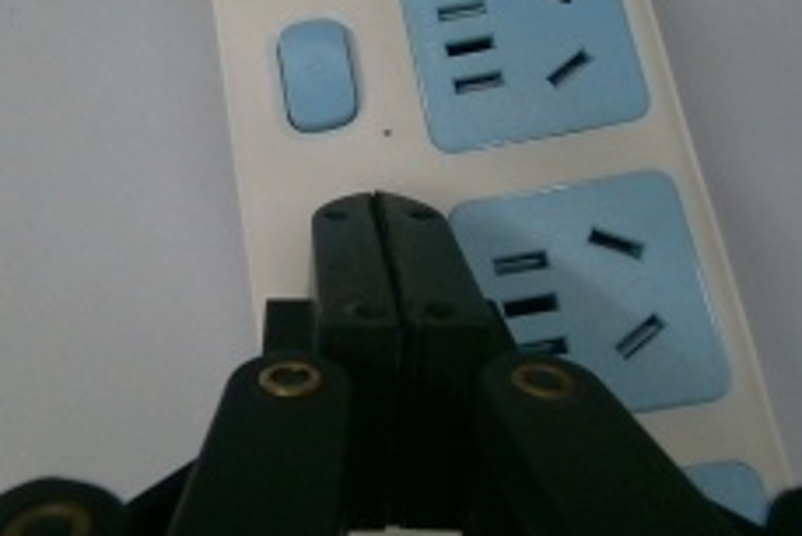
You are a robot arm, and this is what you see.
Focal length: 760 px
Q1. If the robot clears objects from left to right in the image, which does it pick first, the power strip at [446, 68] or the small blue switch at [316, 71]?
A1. the small blue switch

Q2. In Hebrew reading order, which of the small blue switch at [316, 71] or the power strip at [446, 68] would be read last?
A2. the small blue switch

